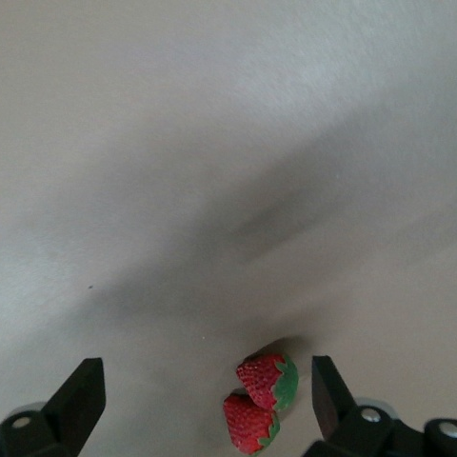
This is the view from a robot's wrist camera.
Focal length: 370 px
Need the left-right offset of the red strawberry @ x=252, y=424 wrt the fingertips. Report lengths in meters.
Answer: From here, 0.023 meters right.
Based on the hand-eye camera, up or down to aim at the red strawberry @ x=252, y=424?
Answer: Down, in the camera frame.
Looking down the gripper's axis, how far ahead of the tips is the red strawberry @ x=252, y=424 in meters?
Answer: It's 0.051 meters.
